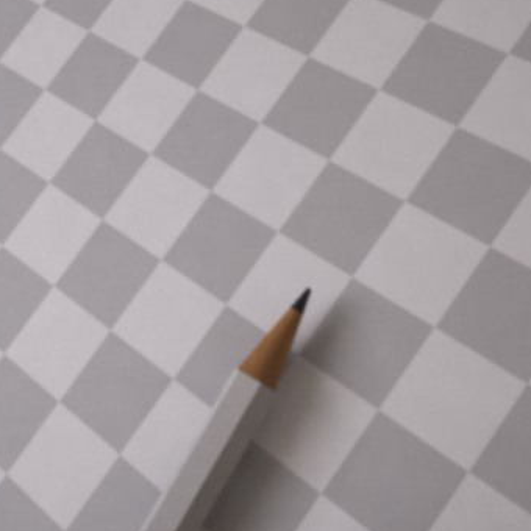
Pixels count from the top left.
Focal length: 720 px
The in-plane displacement between the gripper axis and the surface at (444, 116) amounts to 0.041 m right and 0.035 m up.
To be level with the pencil, the gripper must still advance 0.033 m.
The fingertips would draw level with the surface at (444, 116) after a forward move of 0.070 m.
